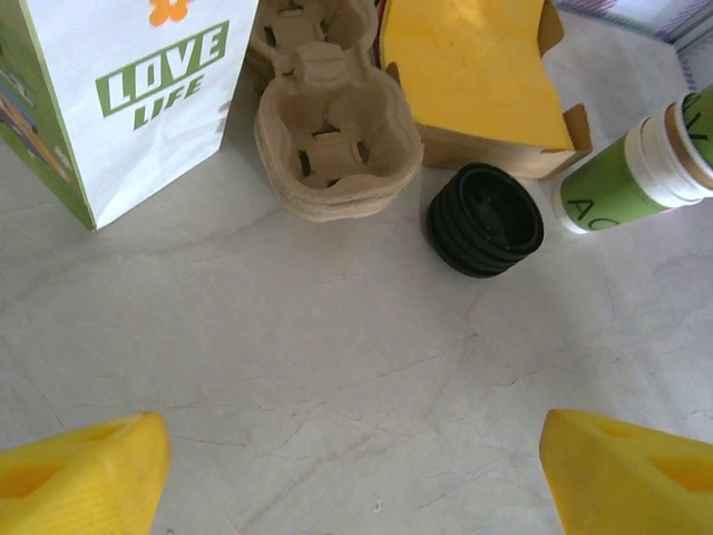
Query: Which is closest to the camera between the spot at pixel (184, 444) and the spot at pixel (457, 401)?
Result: That would be the spot at pixel (184, 444).
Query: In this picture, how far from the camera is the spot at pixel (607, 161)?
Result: Estimated at 0.400 metres.
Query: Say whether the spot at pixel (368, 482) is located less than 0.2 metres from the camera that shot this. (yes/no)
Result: No.
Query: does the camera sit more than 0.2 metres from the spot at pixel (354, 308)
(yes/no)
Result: Yes.
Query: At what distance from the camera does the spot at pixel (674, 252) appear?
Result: Approximately 0.526 metres.
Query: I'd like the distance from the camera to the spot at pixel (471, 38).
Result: The depth is 0.433 metres.
